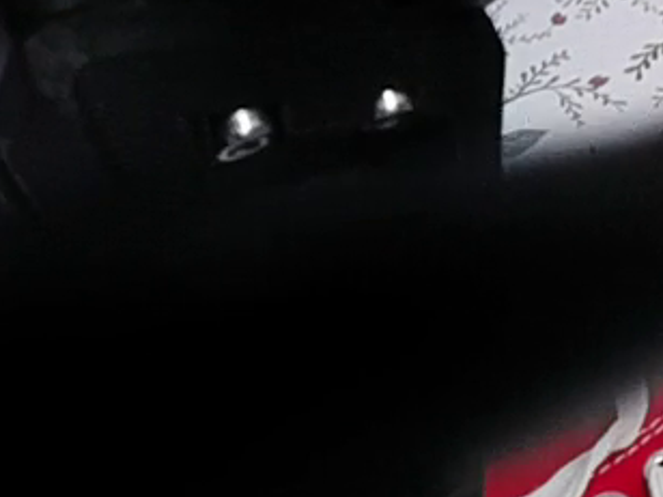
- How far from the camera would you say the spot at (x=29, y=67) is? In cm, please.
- 6.4 centimeters
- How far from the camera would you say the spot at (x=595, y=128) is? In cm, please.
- 24.4 centimeters
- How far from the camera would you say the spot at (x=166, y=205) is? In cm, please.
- 6.8 centimeters
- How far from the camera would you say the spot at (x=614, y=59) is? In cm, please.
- 26.3 centimeters
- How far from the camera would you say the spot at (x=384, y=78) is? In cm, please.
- 8.3 centimeters
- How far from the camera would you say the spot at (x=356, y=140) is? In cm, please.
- 8.0 centimeters
